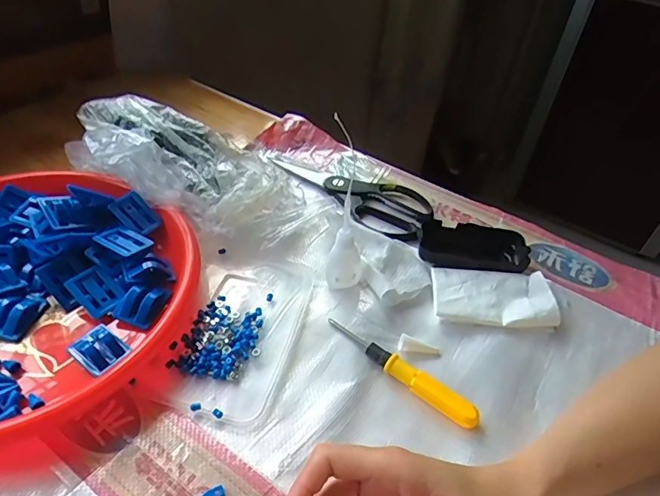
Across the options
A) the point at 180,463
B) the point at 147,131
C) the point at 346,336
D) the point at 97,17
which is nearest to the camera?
the point at 180,463

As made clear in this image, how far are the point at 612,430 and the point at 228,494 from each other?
0.266 meters

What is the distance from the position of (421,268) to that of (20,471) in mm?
367

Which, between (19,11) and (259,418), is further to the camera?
(19,11)

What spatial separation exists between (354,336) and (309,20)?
1443mm

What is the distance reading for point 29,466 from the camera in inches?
12.91

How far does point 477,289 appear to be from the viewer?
46.5 cm

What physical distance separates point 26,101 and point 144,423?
1.955ft

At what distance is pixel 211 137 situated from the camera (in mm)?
535

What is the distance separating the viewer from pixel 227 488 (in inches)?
12.80

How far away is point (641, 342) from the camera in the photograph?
45.7 centimetres

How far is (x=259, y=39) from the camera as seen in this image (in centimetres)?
170.7

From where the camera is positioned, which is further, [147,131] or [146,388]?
[147,131]

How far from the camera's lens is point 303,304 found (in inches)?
17.51

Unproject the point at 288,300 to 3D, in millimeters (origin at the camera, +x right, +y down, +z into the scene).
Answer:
(-39, 50, 446)

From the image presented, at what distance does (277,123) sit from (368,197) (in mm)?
182

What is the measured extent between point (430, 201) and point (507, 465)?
34.1 cm

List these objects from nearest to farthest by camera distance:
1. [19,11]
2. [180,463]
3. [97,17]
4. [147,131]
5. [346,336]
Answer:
[180,463] → [346,336] → [147,131] → [19,11] → [97,17]

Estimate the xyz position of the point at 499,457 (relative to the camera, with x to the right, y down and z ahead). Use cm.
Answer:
(12.8, 15.8, 35.7)

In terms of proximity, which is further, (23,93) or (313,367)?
(23,93)

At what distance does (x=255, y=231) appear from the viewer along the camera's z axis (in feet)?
1.548

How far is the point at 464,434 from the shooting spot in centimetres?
36.5

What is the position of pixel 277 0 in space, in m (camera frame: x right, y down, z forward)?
(-0.172, -0.811, 1.552)
